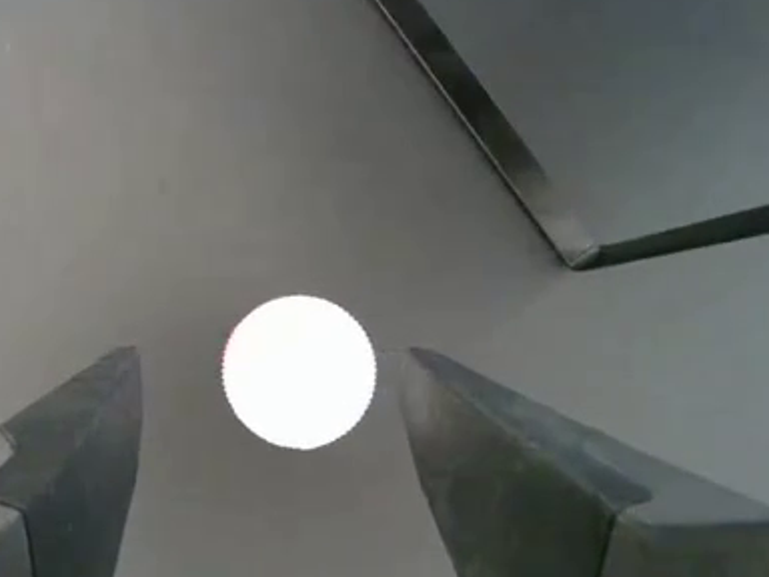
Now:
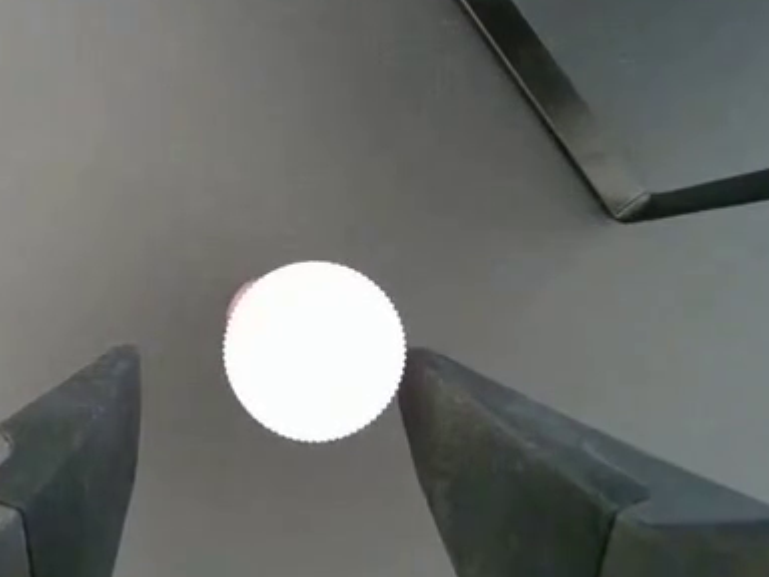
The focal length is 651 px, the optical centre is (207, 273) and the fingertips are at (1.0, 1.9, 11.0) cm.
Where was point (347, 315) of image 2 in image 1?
[327, 342]
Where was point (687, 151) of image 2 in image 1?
[631, 208]
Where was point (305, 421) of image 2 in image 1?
[296, 430]
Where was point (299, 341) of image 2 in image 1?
[287, 356]
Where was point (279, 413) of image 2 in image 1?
[273, 424]
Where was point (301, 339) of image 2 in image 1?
[289, 354]
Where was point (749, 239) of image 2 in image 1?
[689, 286]
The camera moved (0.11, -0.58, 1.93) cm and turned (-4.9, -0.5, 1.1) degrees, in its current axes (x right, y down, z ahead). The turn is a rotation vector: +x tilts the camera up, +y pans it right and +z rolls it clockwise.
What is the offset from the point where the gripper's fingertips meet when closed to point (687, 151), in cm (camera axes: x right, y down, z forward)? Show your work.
Same point in image 1: (631, 208)
Lens distortion: small
With the camera's turn undone = (631, 208) rotated by (4.9, 0.5, -1.1) degrees = (643, 142)
Parallax in x = 643 - 687 = -44 px
Pixels from centre = 643 - 207 = 436 px
Depth = (focal length * move right - pixels from centre * move ahead) / parallax = (651 * 0.11 - 436 * 1.93) / (-44) = (71.61 - 841.48) / (-44) = -769.87 / (-44) = 17.5 cm
Right of the camera ≈ 13.1 cm
Down from the camera ≈ -3.3 cm
Offset = (right, down, depth) - fingertips = (13.1, -3.3, 17.5) - (1.0, 1.9, 11.0) = (12.1, -5.2, 6.5) cm
Between the fingers? no
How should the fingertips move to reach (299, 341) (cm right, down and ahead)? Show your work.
Same point in image 1: (287, 356)
Lens distortion: small
With the camera's turn undone = (287, 356) rotated by (4.9, 0.5, -1.1) degrees = (293, 298)
Parallax in y = 298 - 341 = -43 px
Pixels from centre = 298 - 273 = 25 px
Depth = (focal length * move down - pixels from centre * move ahead) / parallax = (651 * (-0.58) - 25 * 1.93) / (-43) = (-377.58 - 48.25) / (-43) = -425.83 / (-43) = 9.9 cm
Right of the camera = (x - centre x) * depth / focal length = (299 - 207) * 9.9 / 651 = 1.4 cm
Down from the camera = (y - centre y) * depth / focal length = (341 - 273) * 9.9 / 651 = 1.0 cm
Offset = (right, down, depth) - fingertips = (1.4, 1.0, 9.9) - (1.0, 1.9, 11.0) = (0.4, -0.9, -1.1) cm
Between the fingers? maybe
